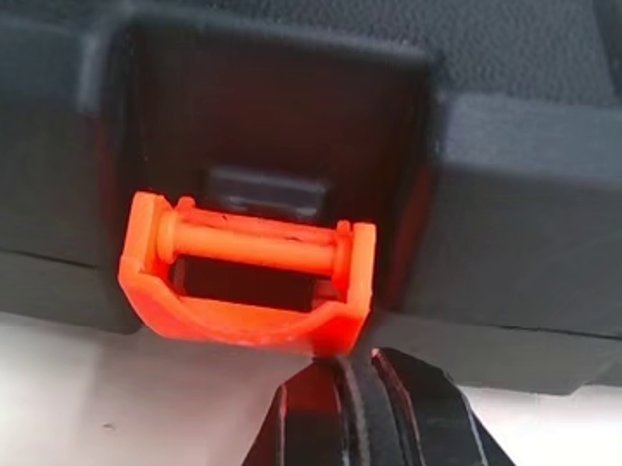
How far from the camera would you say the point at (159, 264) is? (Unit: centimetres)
Maybe 7.4 centimetres.

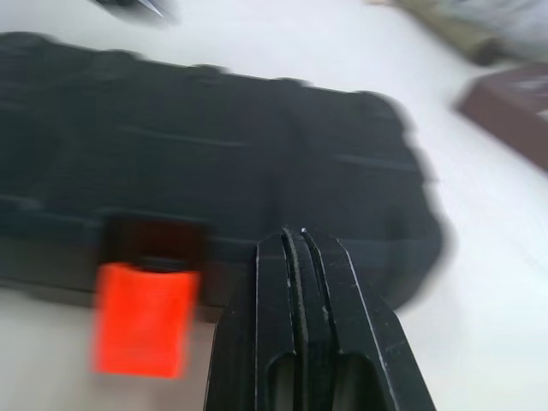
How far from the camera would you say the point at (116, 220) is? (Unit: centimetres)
Maybe 11.6 centimetres.

